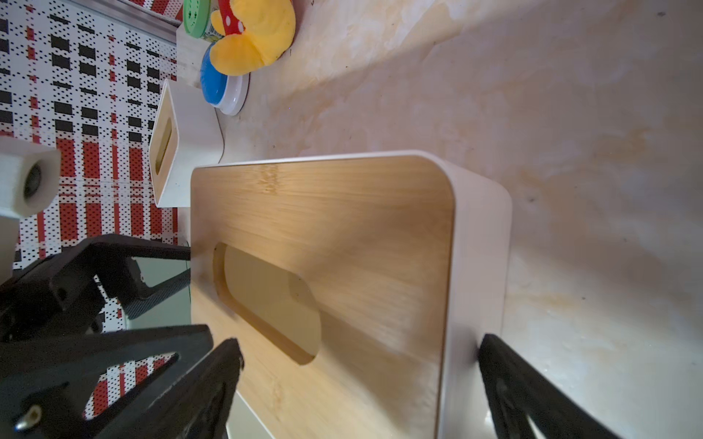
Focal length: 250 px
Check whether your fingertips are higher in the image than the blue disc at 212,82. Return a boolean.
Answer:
False.
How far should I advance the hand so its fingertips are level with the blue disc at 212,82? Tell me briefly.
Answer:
Around 30.2 centimetres to go.
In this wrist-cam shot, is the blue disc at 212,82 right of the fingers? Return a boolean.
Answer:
false
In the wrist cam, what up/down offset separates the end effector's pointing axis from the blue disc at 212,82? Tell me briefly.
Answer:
Estimate: 9.0 centimetres up.
